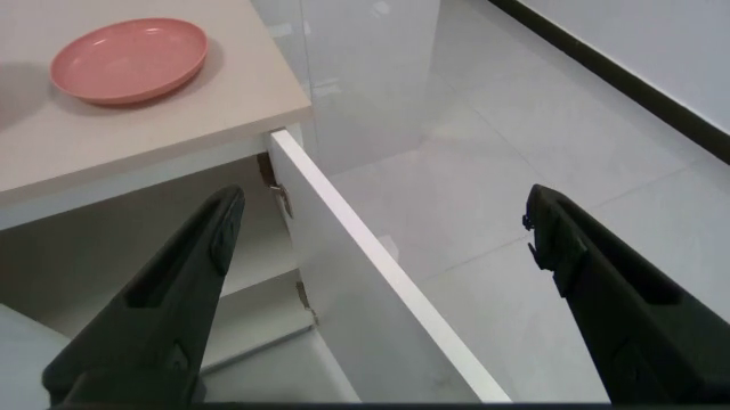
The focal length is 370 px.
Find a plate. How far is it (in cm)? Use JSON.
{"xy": [127, 59], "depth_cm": 43.6}
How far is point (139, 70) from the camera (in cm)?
42.6
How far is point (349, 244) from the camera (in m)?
0.330
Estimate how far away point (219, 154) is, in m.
0.376
